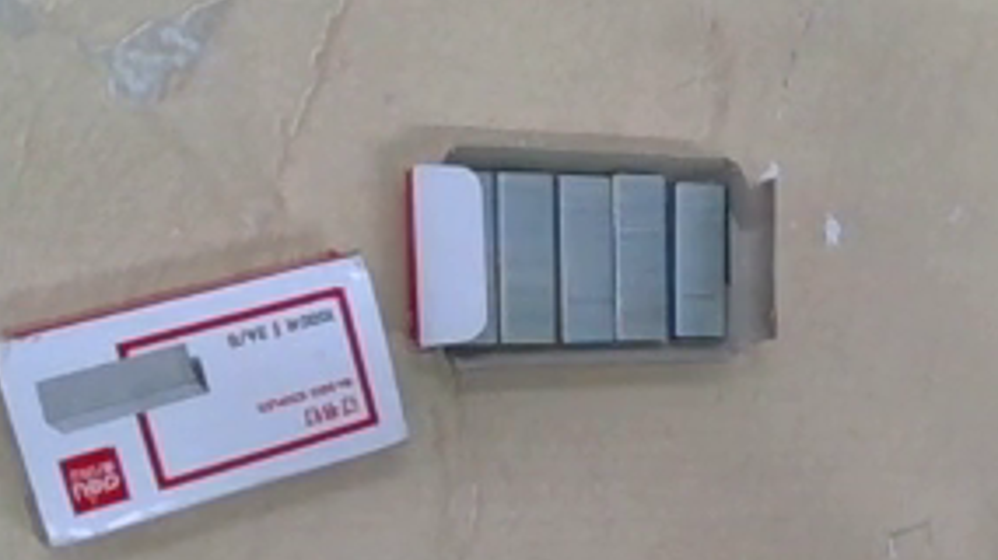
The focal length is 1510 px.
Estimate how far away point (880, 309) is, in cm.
35.9
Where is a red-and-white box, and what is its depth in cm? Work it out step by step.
Position in the image: (211, 390)
Opposite edges: (19, 443), (386, 338)
Size in pixels = sqrt((386 - 19)**2 + (443 - 338)**2) = 382 px
Real size ~ 6.7 cm
Depth = focal length * real size / size in pixels = 1510 * 6.7 / 382 = 26.5 cm
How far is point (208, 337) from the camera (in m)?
0.27
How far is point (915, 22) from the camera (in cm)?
35.8
